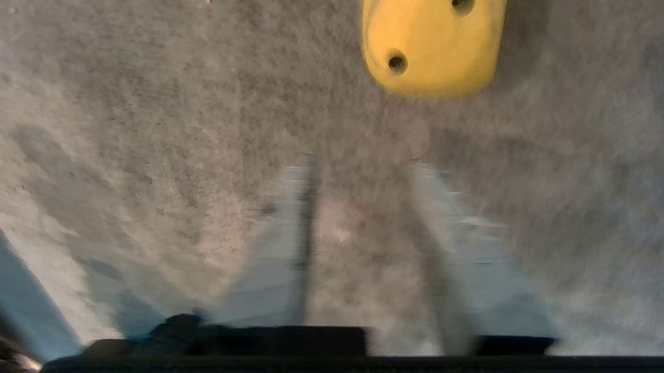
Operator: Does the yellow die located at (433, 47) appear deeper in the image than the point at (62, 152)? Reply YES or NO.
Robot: NO
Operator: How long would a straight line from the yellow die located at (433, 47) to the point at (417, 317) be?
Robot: 22 centimetres
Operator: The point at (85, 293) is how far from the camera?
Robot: 55 centimetres
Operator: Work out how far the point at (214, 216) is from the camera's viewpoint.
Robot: 31 centimetres
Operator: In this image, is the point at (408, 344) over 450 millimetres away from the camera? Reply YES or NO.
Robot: NO
